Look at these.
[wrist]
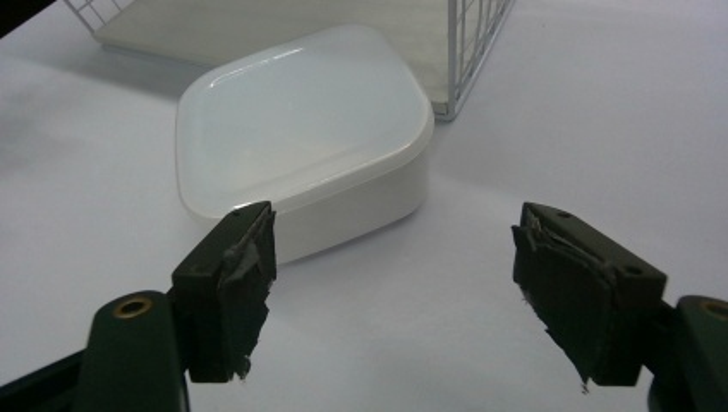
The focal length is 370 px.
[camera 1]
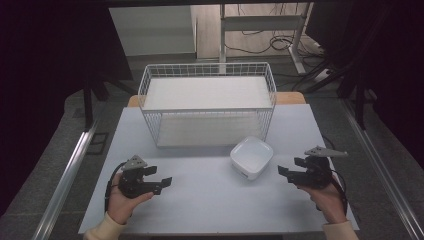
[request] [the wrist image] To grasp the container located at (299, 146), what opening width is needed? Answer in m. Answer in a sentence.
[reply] The container located at (299, 146) has a width of 0.12m.
